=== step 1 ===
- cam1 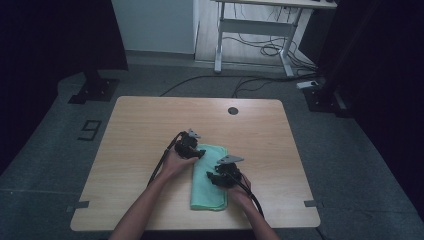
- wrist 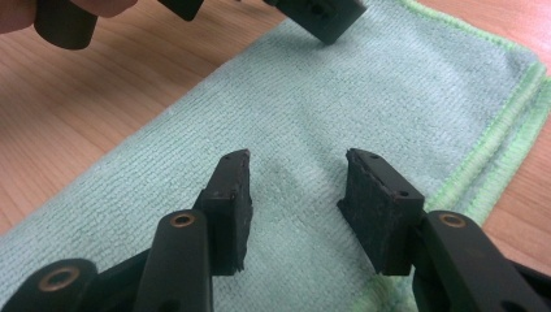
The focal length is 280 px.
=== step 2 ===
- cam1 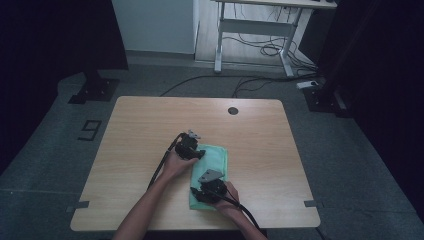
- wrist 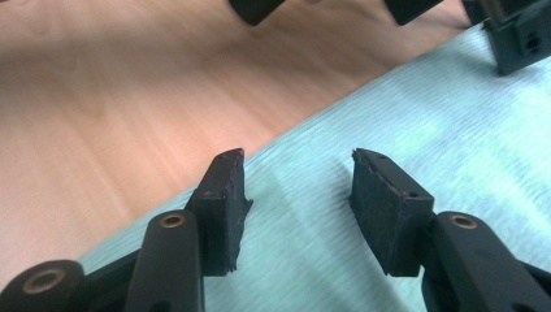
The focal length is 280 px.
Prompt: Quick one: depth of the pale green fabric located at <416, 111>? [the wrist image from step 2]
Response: The camera is separated from the pale green fabric located at <416, 111> by 13.7 centimetres.

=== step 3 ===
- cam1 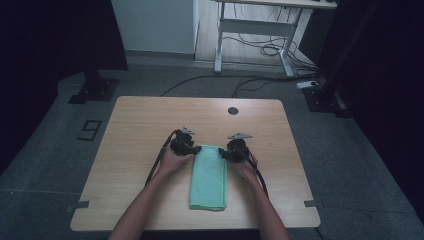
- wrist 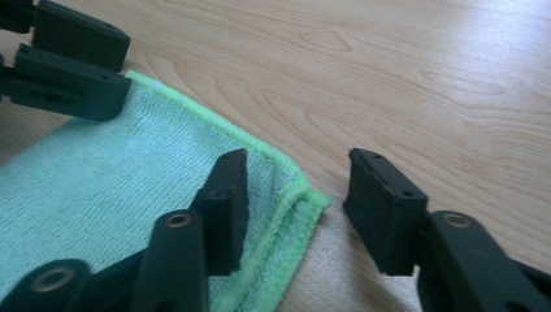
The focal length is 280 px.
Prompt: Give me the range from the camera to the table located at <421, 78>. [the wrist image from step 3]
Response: From where the picture was taken, the table located at <421, 78> is about 13.8 centimetres away.

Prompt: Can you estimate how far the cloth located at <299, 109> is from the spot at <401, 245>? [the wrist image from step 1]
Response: From the spot at <401, 245> to the cloth located at <299, 109> it is 7.0 centimetres.

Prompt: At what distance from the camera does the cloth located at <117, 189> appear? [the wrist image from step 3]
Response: Relative to the camera, the cloth located at <117, 189> sits at a depth of 10.0 centimetres.

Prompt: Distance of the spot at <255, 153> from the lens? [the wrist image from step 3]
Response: Relative to the camera, the spot at <255, 153> sits at a depth of 10.0 centimetres.

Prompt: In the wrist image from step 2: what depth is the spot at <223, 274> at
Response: The distance from the camera to the spot at <223, 274> comes out to 7.5 centimetres.

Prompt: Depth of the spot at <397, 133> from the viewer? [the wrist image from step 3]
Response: In camera coordinates, the spot at <397, 133> has a depth of 12.3 centimetres.

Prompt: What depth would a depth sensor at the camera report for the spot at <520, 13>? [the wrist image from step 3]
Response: The camera sees the spot at <520, 13> at a depth of 15.4 centimetres.

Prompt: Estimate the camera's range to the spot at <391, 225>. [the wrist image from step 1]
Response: The spot at <391, 225> is at a depth of 6.9 centimetres.

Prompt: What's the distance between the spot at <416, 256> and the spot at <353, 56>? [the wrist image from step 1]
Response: The segment joining the spot at <416, 256> and the spot at <353, 56> has a length of 10.9 centimetres.

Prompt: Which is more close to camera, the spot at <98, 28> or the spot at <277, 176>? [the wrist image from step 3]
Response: Looking at the spot at <98, 28> and the spot at <277, 176>, what sits nearer the lens is the spot at <277, 176>.

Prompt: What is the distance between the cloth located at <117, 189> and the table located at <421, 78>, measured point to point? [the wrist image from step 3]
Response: The 3D distance between the cloth located at <117, 189> and the table located at <421, 78> comes to 14.2 centimetres.

